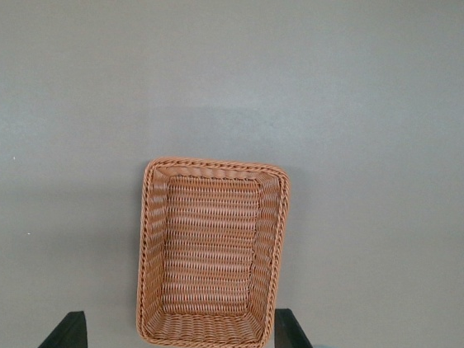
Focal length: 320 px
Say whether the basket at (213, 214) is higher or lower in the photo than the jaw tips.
The basket at (213, 214) is higher in the photo.
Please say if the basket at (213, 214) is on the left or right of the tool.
Right, that's it.
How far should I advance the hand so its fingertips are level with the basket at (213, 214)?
Still 17 in.
